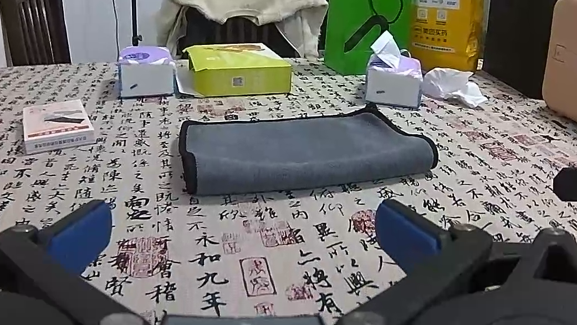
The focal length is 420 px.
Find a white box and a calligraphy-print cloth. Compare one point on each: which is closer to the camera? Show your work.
White box: pixel (146, 70), depth ~ 69.7 cm
Calligraphy-print cloth: pixel (291, 250), depth ~ 34.0 cm
Depths: 34.0 < 69.7
Closer to the camera: calligraphy-print cloth
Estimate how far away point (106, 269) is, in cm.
30.5
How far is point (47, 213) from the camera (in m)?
0.37
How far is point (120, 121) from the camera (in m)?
0.61
